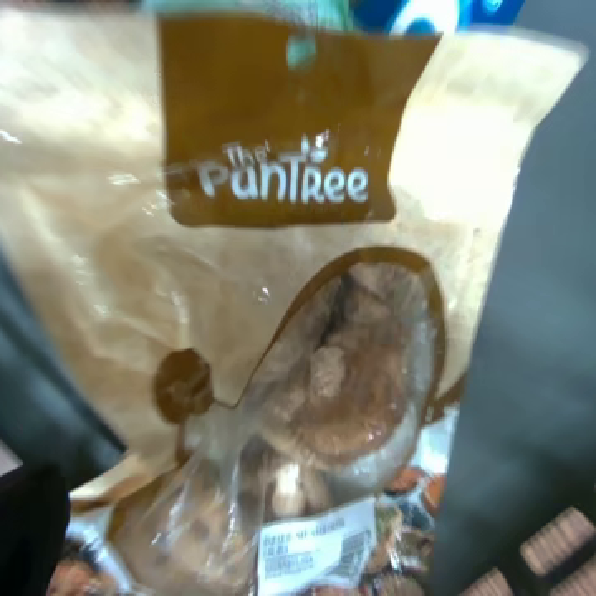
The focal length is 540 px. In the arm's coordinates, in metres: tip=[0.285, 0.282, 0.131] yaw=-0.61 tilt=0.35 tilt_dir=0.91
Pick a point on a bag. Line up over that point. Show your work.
Bag: at (305, 325)
Going straight down, the gripper lands at: (335, 371)
Offset right in the image ≈ -0.011 m
Offset up in the image ≈ 0.016 m
Image right, in the arm's axes = (cos(yaw), sin(yaw)) = (cos(-0.61), sin(-0.61)) = (0.820, -0.573)
Image up, in the arm's axes = (-sin(yaw), cos(yaw)) = (0.573, 0.820)
Move = offset right · image right + offset up · image up = -0.011 · (0.820, -0.573) + 0.016 · (0.573, 0.820) = (0.000, 0.019) m
New position = tip + move = (0.285, 0.282) + (0.000, 0.019) = (0.285, 0.301) m
Distance to move = √(0.000² + 0.019²) = 0.019 m
Already lined up (within 0.02 m)? 0.019 < 0.02, so yes
